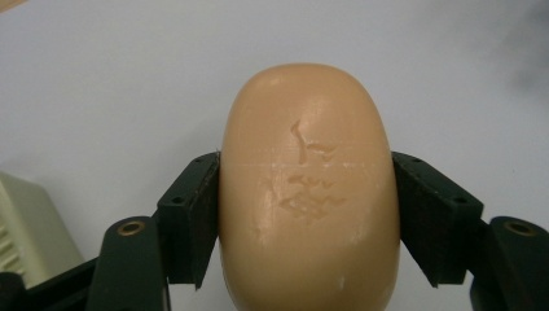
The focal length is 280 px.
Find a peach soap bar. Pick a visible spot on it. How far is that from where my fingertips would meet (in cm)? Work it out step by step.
Where the fingertips would meet: at (298, 174), depth ~ 11.4 cm
Peach soap bar: at (310, 235), depth ~ 6.9 cm
Ahead = object depth - fingertip depth = 6.9 - 11.4 = -4.5 cm
Right of the fingertips ~ -0.1 cm
Down from the fingertips ~ 1.2 cm
Total distance = sqrt(ahead**2 + right**2 + down**2) = sqrt((-4.5)**2 + (-0.1)**2 + 1.2**2) = 4.7 cm
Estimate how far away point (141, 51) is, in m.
0.23
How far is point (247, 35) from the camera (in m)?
0.23
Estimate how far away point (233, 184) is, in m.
0.08
